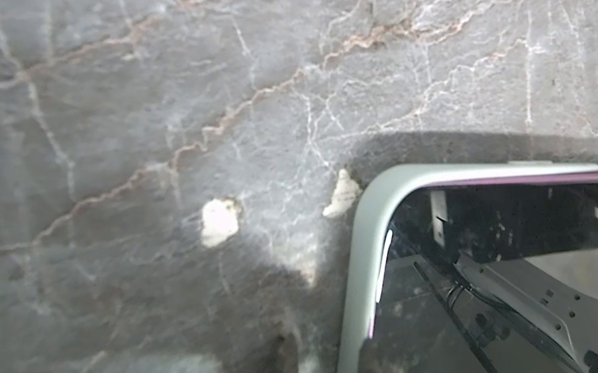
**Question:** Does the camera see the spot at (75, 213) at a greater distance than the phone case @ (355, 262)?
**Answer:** no

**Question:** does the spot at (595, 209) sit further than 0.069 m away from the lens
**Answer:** yes

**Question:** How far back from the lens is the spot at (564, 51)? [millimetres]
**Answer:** It's roughly 135 mm from the lens.

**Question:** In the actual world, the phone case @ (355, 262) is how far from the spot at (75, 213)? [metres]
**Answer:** Roughly 0.059 m.

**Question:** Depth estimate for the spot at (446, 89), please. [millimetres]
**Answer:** Maybe 115 mm.

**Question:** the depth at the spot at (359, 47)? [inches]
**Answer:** 3.9 in or so.

